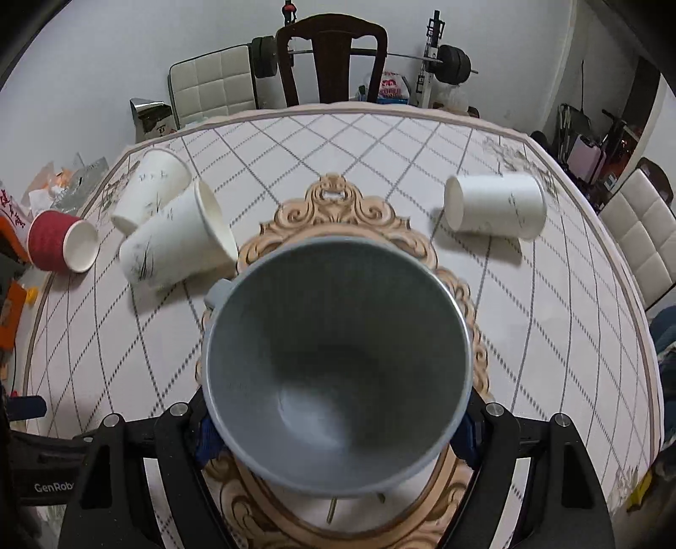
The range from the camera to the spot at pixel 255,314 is 10 centimetres.
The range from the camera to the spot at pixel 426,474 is 13 centimetres.
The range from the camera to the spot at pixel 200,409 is 7 centimetres.
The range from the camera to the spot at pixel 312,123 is 34 centimetres.
